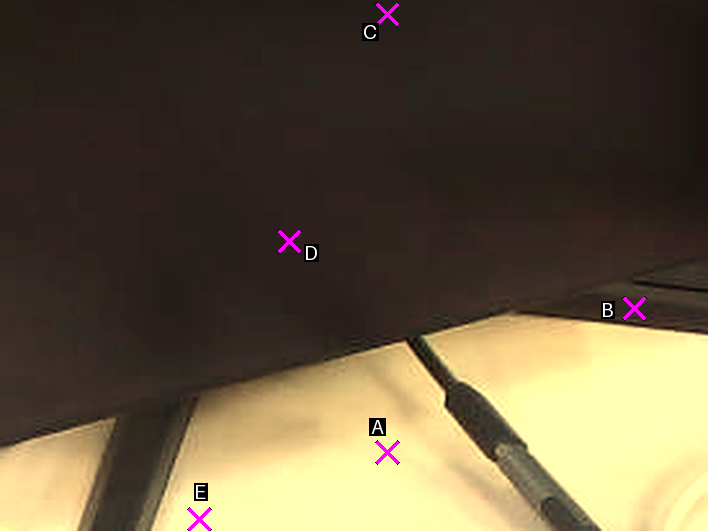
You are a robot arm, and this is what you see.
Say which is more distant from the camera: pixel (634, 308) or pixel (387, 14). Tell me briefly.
I'd go with pixel (634, 308).
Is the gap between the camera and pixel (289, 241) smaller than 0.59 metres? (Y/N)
Y
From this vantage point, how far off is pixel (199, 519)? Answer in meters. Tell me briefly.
Looks like 0.363 metres.
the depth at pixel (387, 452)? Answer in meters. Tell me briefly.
Estimated at 0.408 metres.
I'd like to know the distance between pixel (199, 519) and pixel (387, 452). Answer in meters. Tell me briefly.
Estimated: 0.076 metres.
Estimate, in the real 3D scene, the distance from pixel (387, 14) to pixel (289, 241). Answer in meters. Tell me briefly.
They're about 0.068 metres apart.
